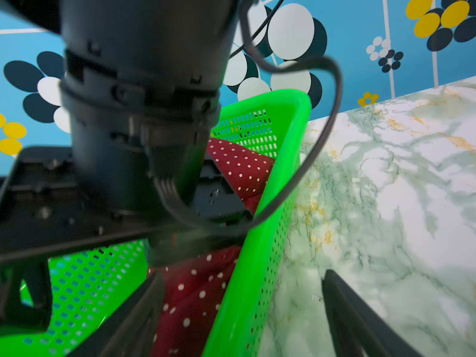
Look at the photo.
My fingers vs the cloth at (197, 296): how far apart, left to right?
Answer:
left by 28 millimetres
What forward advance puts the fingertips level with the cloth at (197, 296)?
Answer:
22 millimetres
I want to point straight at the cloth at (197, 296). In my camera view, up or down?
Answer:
down
